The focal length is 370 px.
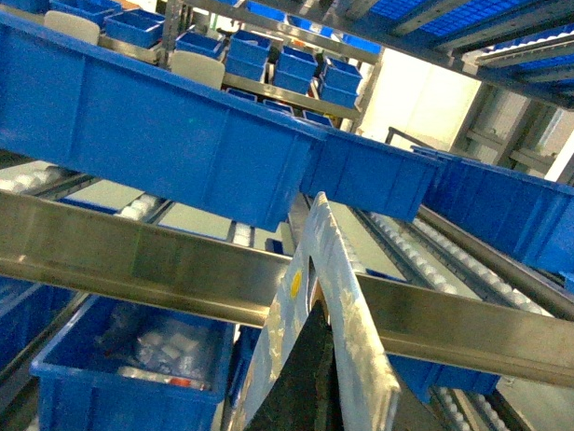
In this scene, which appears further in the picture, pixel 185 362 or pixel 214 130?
pixel 185 362

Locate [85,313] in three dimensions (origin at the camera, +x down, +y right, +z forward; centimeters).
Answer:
(22.4, -45.8, 84.8)

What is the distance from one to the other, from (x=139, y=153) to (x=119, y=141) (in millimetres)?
30

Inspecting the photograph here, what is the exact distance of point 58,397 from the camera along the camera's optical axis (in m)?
0.687

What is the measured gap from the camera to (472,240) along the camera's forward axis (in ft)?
2.932

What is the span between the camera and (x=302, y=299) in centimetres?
12.6

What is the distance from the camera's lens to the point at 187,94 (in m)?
0.502

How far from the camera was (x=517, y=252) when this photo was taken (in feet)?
2.584

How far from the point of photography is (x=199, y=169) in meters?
0.534

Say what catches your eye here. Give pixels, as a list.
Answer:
- similar pale gift bag (362, 301)

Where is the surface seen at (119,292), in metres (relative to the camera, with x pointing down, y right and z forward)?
(0.087, -0.188, 0.421)

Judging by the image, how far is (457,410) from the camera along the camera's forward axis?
117.9 cm

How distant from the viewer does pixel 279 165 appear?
540 millimetres

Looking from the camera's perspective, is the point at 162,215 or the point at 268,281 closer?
the point at 268,281

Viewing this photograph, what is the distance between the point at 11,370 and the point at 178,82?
775 mm

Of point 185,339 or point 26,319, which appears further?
point 185,339

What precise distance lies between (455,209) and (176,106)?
827 mm

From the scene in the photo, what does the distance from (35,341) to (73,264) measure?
673 millimetres
